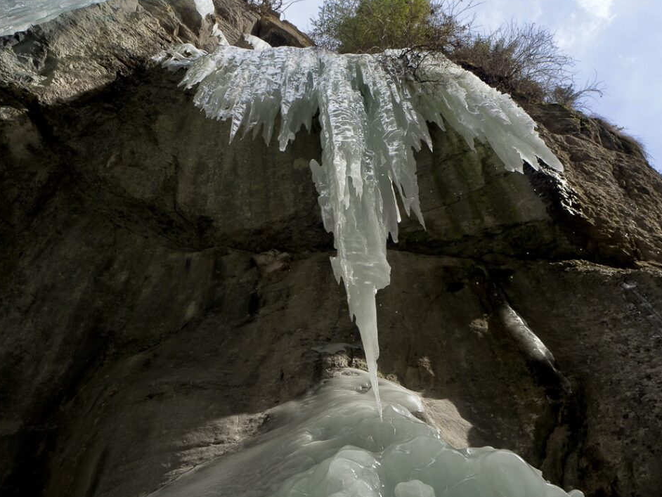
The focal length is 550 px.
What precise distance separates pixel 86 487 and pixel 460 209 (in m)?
2.89

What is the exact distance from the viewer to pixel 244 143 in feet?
13.9

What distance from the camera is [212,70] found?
4.48 metres

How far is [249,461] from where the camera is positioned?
2.12 metres

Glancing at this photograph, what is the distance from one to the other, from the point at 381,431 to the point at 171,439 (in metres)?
1.30

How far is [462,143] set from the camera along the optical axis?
13.7 feet

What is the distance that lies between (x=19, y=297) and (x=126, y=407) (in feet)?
3.88

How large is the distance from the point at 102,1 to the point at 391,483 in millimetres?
4846

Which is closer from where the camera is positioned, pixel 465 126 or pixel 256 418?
pixel 256 418

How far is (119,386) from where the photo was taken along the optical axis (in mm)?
3300

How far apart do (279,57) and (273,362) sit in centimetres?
271

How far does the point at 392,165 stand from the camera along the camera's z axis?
3577 millimetres

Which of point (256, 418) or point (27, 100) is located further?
point (27, 100)

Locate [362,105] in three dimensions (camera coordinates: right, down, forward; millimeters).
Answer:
(225, -1033, 3976)

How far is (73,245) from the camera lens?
383 cm

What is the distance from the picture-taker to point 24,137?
376 centimetres

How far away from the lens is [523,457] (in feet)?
8.72

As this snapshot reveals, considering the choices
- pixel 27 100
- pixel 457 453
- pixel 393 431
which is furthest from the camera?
pixel 27 100

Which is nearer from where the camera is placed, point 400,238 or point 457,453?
point 457,453

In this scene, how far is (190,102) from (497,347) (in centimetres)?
297

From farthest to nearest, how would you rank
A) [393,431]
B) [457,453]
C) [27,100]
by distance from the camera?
[27,100] → [393,431] → [457,453]

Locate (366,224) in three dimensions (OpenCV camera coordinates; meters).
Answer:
(0.20, -0.13, 3.04)

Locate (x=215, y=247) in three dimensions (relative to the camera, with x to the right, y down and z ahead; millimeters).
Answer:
(-866, -5, 4125)
